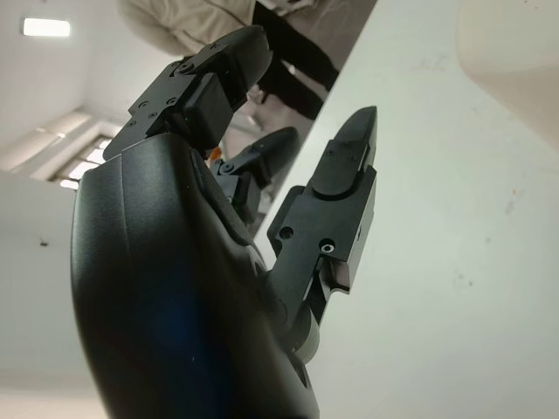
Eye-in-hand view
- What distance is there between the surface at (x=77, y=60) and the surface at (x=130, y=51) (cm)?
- Roughly 63 cm.
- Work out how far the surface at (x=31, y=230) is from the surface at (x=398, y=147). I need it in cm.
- 275 cm or so.
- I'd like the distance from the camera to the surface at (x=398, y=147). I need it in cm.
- The surface at (x=398, y=147) sits about 33 cm away.
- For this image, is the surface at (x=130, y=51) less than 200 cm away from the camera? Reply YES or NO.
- NO
